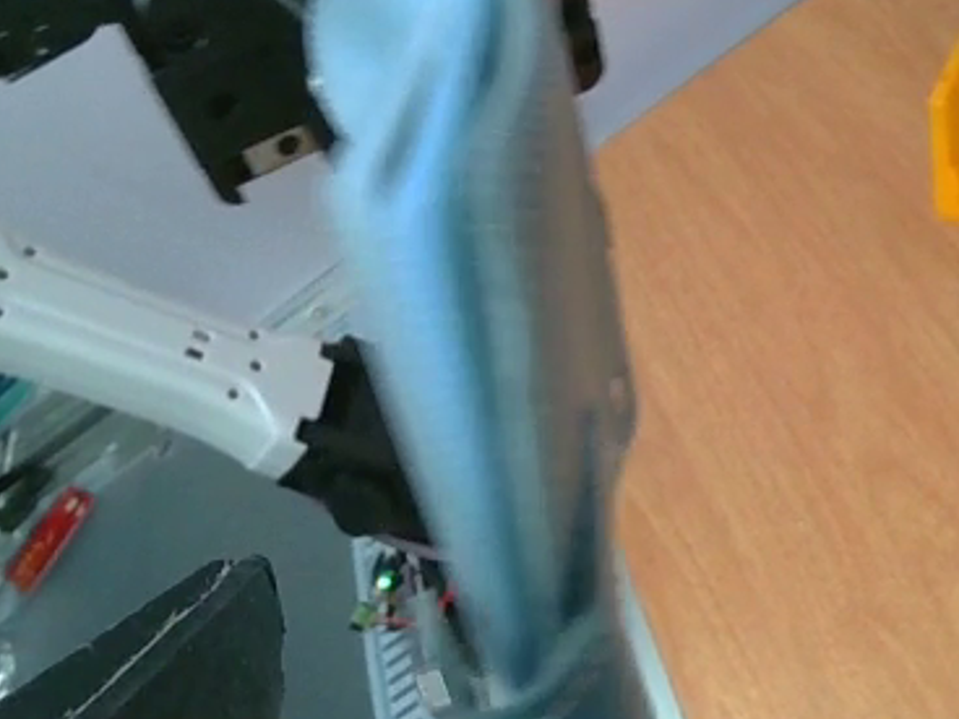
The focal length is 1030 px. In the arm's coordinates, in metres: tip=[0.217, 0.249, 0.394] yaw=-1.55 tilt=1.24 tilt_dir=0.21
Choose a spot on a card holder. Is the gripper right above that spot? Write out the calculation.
Card holder: at (483, 337)
Going straight down, the gripper lands at: (625, 613)
Offset right in the picture ~ 0.003 m
Offset up in the picture ~ 0.011 m
Picture right, in the arm's axes = (cos(yaw), sin(yaw)) = (cos(-1.55), sin(-1.55)) = (0.021, -1.000)
Picture up, in the arm's axes = (-sin(yaw), cos(yaw)) = (1.000, 0.021)
Move = offset right * picture right + offset up * picture up = 0.003 * (0.021, -1.000) + 0.011 * (1.000, 0.021) = (0.011, -0.003) m
Goal = tip + move = (0.217, 0.249) + (0.011, -0.003) = (0.228, 0.246) m
Length of the move = sqrt(0.011**2 + (-0.003)**2) = 0.011 m
Lined up (within 0.02 m)? 0.011 < 0.02, so yes
